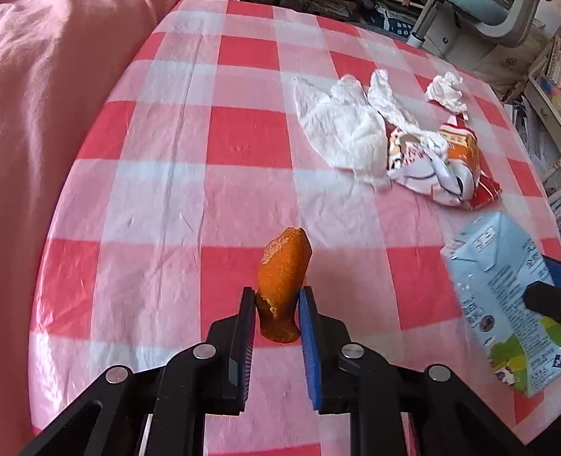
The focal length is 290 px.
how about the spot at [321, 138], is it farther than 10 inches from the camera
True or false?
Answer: False
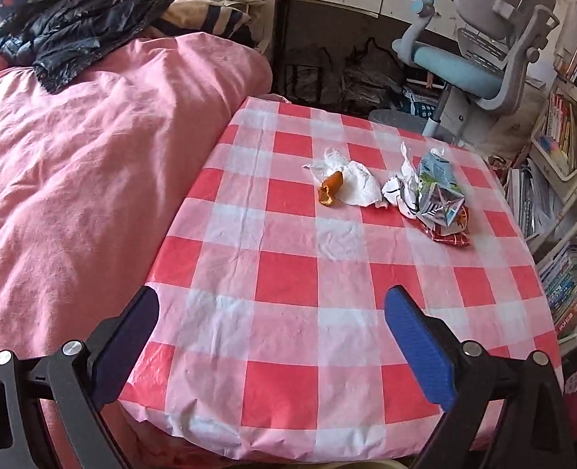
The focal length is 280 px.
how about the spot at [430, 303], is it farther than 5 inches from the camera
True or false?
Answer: True
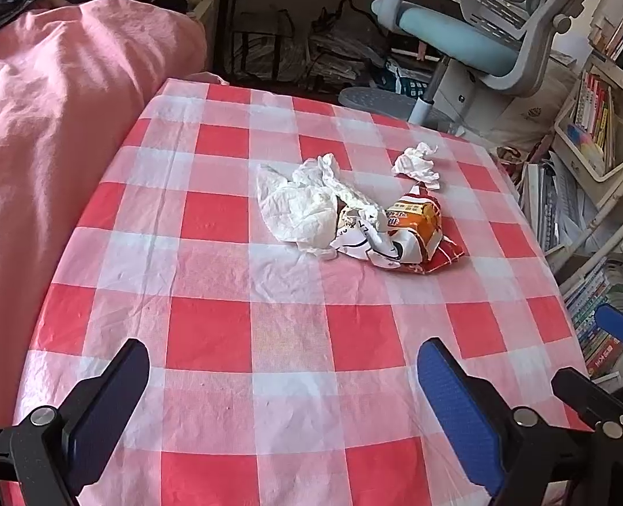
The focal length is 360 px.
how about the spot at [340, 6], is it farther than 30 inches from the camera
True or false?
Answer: True
